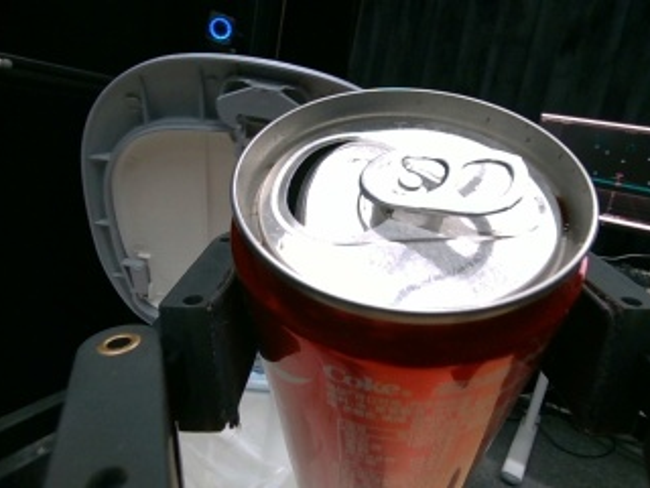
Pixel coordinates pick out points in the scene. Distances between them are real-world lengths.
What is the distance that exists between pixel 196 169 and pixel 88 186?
0.193 feet

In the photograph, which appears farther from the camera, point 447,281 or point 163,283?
point 163,283

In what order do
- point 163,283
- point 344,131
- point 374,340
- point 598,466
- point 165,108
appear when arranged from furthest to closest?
1. point 598,466
2. point 163,283
3. point 165,108
4. point 344,131
5. point 374,340

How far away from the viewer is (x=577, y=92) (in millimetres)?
1671

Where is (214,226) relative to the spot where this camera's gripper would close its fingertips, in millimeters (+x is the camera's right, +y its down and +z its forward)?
(-83, -17, 163)

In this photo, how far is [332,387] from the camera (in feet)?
0.23

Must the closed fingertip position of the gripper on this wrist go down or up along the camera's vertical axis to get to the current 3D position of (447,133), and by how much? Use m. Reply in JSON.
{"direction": "up", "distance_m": 0.031}

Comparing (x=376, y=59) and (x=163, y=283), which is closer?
(x=163, y=283)

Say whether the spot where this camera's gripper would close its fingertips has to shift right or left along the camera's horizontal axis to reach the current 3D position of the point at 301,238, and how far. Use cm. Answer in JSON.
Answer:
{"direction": "left", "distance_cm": 2.0}

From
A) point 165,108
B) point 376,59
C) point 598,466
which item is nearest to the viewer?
point 165,108

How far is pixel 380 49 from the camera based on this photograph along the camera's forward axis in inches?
81.20

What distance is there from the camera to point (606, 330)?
70mm

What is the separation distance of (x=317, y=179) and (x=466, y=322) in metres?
0.04

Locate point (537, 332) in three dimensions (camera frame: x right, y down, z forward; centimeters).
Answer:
(3.3, 1.4, 6.6)

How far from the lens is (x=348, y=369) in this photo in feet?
0.22

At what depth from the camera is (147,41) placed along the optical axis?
3.524ft

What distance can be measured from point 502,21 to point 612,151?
2.385ft

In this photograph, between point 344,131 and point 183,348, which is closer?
point 183,348

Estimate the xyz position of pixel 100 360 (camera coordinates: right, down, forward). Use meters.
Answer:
(-0.032, 0.017, 0.065)

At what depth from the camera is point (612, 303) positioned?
0.07m

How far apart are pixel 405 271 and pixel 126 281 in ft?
0.86

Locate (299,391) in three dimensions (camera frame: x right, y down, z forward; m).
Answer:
(-0.004, 0.026, 0.078)

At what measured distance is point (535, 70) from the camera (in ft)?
5.71

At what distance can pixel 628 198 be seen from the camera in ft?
4.77

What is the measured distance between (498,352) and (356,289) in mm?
23

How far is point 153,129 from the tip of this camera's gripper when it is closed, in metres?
0.17

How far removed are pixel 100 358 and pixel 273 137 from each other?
51 mm
